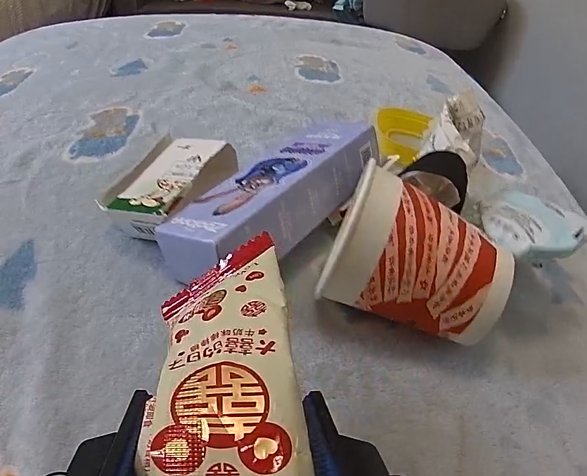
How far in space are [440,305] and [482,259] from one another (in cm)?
2.9

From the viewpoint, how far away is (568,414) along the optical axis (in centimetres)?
18.5

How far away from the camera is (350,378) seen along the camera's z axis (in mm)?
186

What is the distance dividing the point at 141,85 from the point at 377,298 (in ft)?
1.05

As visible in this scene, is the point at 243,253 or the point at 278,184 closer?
the point at 243,253

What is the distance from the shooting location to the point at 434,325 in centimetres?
18.8

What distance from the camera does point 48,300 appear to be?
0.19m

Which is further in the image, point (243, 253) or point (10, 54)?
point (10, 54)

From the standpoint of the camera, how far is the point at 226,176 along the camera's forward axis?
253 millimetres

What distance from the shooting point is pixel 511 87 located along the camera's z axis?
918 mm

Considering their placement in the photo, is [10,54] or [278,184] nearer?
[278,184]

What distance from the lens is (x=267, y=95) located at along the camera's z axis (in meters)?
0.39

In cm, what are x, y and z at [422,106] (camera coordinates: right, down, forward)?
(13.4, -13.8, 42.1)

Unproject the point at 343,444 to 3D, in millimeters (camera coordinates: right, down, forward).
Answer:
(12, 45, 87)

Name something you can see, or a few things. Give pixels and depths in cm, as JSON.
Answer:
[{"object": "red-and-cream snack wrapper", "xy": [235, 446], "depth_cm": 7.9}]

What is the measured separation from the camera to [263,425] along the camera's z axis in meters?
0.08

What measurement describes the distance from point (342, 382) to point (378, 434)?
2.9 centimetres

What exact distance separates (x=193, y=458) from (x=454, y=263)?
5.54 inches
